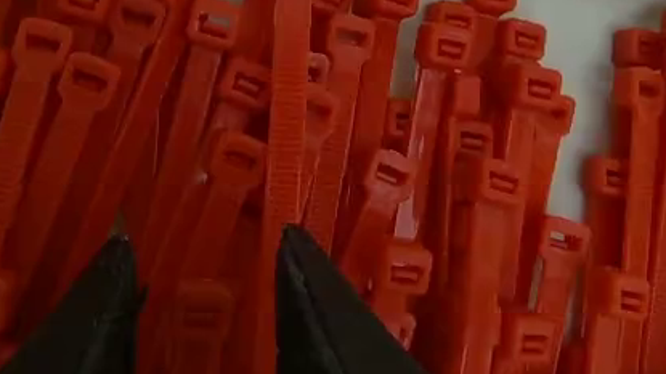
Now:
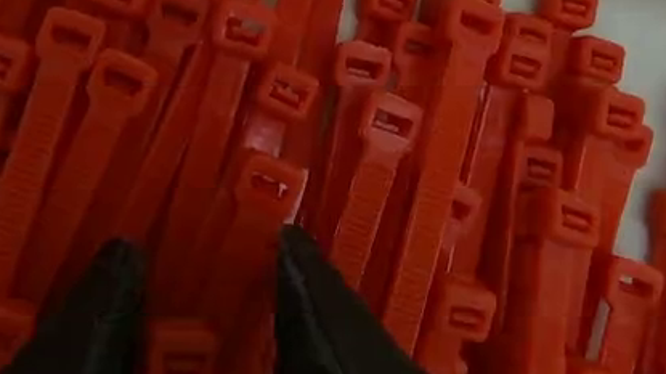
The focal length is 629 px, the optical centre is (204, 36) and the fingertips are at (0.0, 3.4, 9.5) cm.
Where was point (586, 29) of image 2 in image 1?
[510, 13]
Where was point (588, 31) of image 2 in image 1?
[511, 14]
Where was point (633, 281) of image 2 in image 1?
[564, 237]
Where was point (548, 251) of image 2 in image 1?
[478, 212]
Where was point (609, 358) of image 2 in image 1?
[544, 307]
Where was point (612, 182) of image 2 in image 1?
[540, 149]
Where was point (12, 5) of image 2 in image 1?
out of view
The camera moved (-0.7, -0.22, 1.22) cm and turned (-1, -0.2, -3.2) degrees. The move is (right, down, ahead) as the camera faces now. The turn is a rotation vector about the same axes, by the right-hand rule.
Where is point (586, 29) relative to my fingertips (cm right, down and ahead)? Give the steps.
Match in image 1: (510, 13)
Lens distortion: small
Without the rotation = (510, 13) rotated by (1, 0.2, 3.2) degrees = (514, 19)
Disparity in x = 514 - 586 = -72 px
Pixels from centre = 514 - 204 = 310 px
Depth = (focal length × move right - pixels from centre × move ahead) / disparity = (629 × (-0.7) - 310 × 1.22) / (-72) = (-440.3 - 378.2) / (-72) = -818.5 / (-72) = 11.4 cm
Right of the camera = (x - centre x) × depth / focal length = (586 - 204) × 11.4 / 629 = 6.9 cm
Down from the camera = (y - centre y) × depth / focal length = (29 - 36) × 11.4 / 629 = -0.1 cm
Offset = (right, down, depth) - fingertips = (6.9, -0.1, 11.4) - (0.0, 3.4, 9.5) = (6.9, -3.5, 1.9) cm
Is that point where the fingertips would close? no
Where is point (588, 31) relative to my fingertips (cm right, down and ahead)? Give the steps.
Match in image 1: (511, 14)
Lens distortion: small
Without the rotation = (511, 14) rotated by (1, 0.2, 3.2) degrees = (515, 20)
Disparity in x = 515 - 588 = -73 px
Pixels from centre = 515 - 204 = 311 px
Depth = (focal length × move right - pixels from centre × move ahead) / disparity = (629 × (-0.7) - 311 × 1.22) / (-73) = (-440.3 - 379.42) / (-73) = -819.72 / (-73) = 11.2 cm
Right of the camera = (x - centre x) × depth / focal length = (588 - 204) × 11.2 / 629 = 6.8 cm
Down from the camera = (y - centre y) × depth / focal length = (31 - 36) × 11.2 / 629 = -0.1 cm
Offset = (right, down, depth) - fingertips = (6.8, -0.1, 11.2) - (0.0, 3.4, 9.5) = (6.8, -3.5, 1.7) cm
Is that point where the fingertips would close? no
